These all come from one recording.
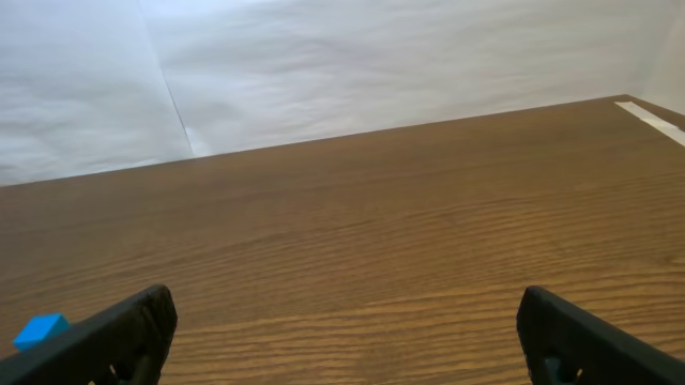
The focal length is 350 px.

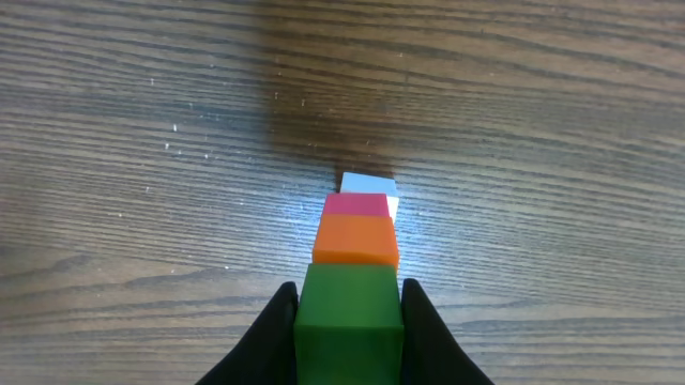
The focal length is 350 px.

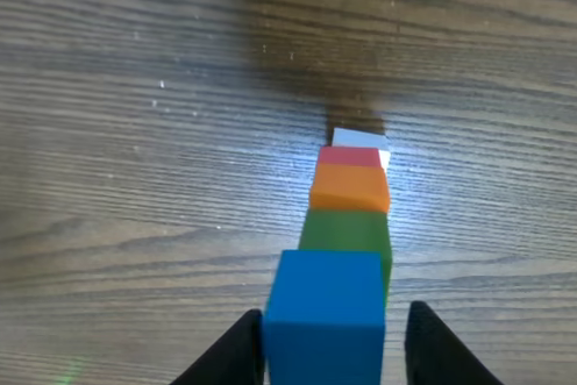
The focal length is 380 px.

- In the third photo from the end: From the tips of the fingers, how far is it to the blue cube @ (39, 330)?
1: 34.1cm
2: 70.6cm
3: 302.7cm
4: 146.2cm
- 1: 34.1cm
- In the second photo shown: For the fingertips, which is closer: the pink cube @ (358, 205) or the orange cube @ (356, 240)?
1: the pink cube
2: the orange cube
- 2: the orange cube
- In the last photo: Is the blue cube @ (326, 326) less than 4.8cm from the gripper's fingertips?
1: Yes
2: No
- 1: Yes
